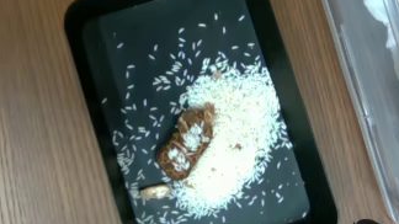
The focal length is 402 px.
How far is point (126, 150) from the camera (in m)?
0.391
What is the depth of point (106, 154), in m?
0.386
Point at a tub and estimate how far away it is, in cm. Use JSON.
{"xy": [341, 20], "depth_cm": 40.0}
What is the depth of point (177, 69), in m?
0.396
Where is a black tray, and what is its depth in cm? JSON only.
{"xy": [157, 20], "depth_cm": 39.9}
